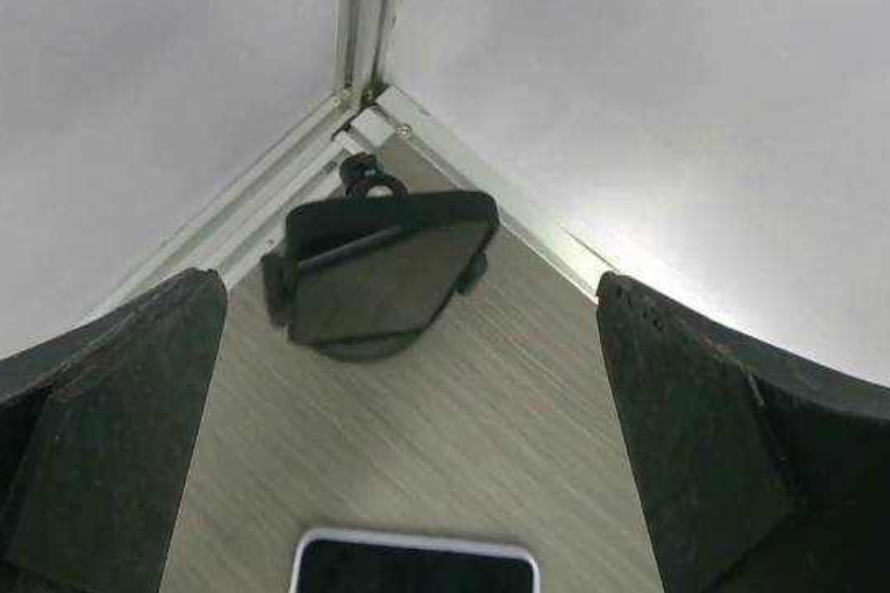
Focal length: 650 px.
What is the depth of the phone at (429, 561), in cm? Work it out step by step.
Actual size ≈ 14.7 cm
Edges: (295, 561), (535, 561)
Size in pixels = 535 - 295 = 240 px
Distance = focal length · actual size / size in pixels = 650 · 14.7 / 240 = 39.8 cm
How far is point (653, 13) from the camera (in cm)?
31.9
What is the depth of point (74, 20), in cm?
26.3
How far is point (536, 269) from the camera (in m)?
0.48
